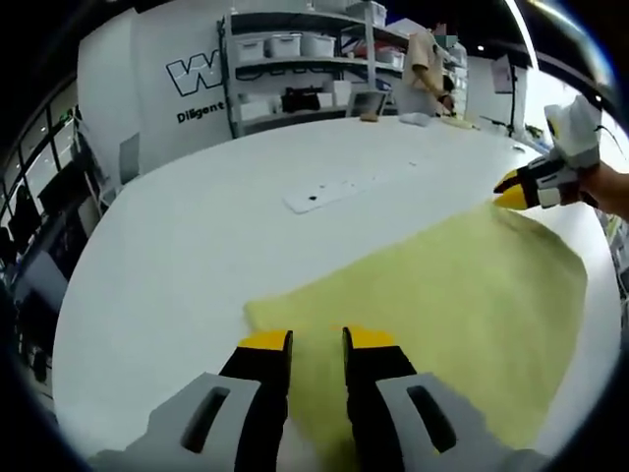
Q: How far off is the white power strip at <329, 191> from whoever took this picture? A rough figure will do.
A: 283 mm
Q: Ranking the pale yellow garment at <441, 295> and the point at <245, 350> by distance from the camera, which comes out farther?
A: the pale yellow garment at <441, 295>
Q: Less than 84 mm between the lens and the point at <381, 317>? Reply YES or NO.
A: NO
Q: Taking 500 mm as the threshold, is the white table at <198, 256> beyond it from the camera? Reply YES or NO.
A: NO
